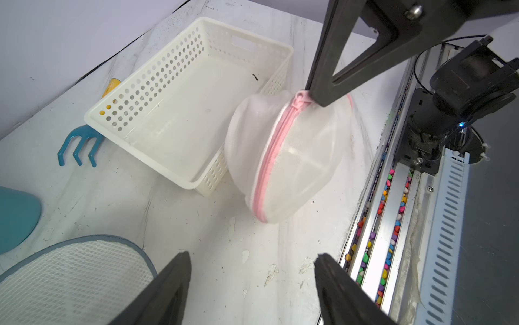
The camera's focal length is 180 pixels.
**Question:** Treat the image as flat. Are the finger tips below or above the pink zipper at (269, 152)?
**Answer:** Below

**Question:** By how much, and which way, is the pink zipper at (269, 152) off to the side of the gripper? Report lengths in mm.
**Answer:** right by 11

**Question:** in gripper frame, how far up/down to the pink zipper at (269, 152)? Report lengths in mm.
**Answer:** up by 30

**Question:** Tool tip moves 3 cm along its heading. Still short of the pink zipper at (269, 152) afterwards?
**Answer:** Yes

